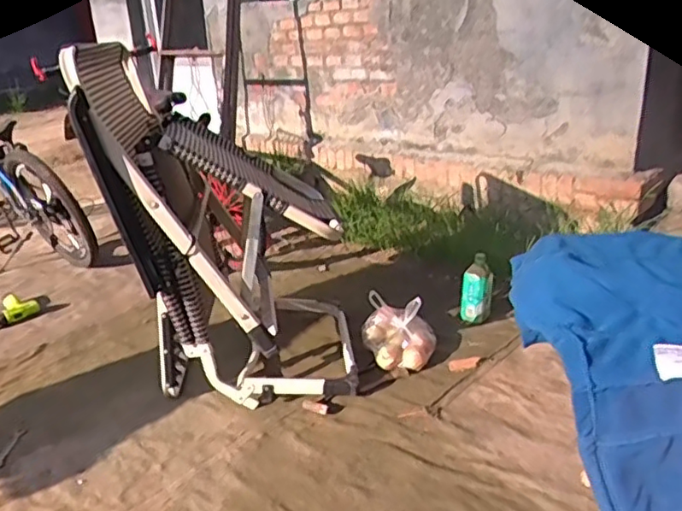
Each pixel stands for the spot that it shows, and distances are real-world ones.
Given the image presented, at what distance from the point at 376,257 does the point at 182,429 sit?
4.007 feet

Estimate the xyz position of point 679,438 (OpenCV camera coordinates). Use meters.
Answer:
(0.397, 0.215, 0.709)

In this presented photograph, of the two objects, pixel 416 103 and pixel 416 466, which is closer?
pixel 416 466

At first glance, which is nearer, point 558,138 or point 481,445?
point 481,445

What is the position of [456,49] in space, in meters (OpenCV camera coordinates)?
(0.465, -0.825, 2.426)

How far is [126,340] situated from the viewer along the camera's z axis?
1883 mm

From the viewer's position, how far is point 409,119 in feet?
8.87

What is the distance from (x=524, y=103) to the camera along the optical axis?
2.28m

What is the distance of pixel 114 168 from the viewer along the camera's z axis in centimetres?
121.9

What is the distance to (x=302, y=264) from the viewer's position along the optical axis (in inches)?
92.34

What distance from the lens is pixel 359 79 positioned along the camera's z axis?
2.80 m

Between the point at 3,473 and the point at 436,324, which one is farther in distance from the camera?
the point at 436,324

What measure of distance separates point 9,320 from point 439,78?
6.087 ft

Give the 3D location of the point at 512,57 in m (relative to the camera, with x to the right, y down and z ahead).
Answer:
(0.639, -0.738, 2.255)

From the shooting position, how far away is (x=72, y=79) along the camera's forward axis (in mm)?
1166

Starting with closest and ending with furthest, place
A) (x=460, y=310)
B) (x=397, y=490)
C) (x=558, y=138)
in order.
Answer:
(x=397, y=490)
(x=460, y=310)
(x=558, y=138)

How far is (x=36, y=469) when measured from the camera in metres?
1.33

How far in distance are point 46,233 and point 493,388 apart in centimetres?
189.9

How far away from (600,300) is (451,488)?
0.59 meters

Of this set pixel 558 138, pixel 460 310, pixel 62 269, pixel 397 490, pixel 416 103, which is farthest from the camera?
pixel 416 103

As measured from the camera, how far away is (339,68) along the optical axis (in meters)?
2.83

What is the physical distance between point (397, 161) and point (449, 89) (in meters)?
0.44

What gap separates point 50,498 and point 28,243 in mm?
1509
